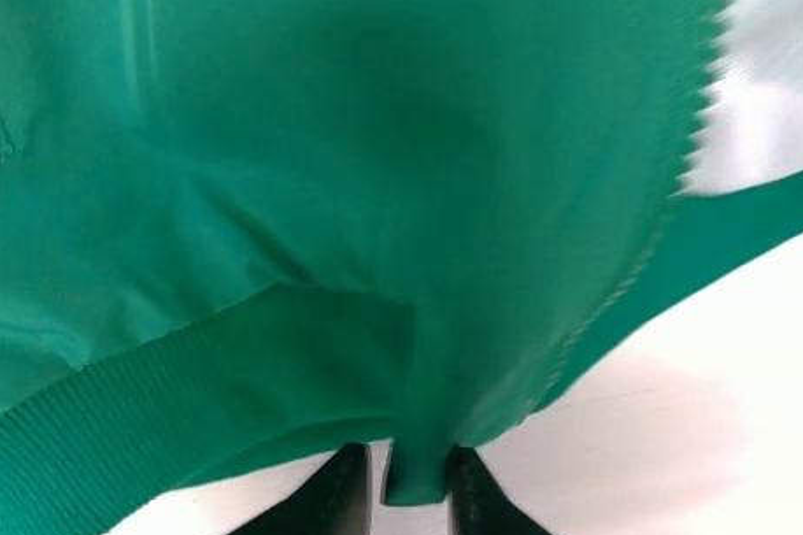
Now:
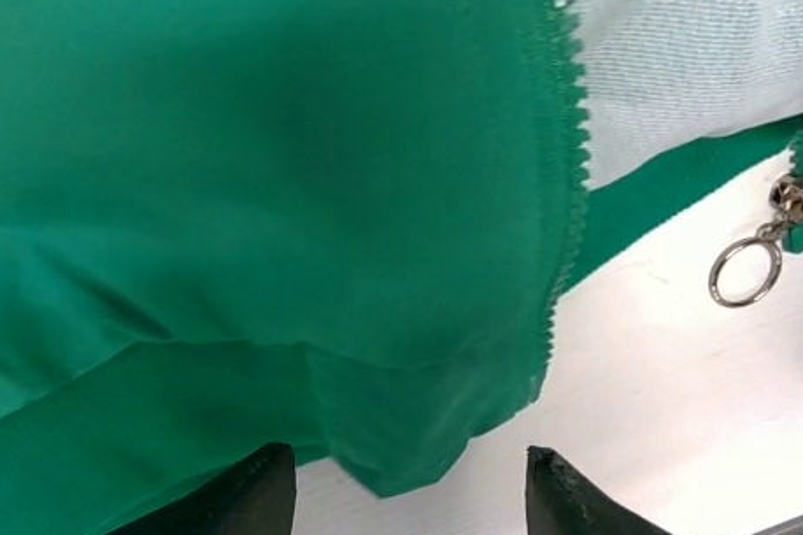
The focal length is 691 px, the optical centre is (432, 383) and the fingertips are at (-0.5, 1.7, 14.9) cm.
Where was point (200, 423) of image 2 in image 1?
[320, 371]
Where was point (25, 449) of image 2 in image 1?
[160, 379]
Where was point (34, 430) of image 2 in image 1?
[170, 359]
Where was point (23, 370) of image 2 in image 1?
[169, 300]
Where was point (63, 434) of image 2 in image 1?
[198, 368]
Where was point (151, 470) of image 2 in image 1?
[269, 416]
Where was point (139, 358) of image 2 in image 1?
[275, 298]
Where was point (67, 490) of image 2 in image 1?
[191, 424]
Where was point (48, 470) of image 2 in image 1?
[177, 402]
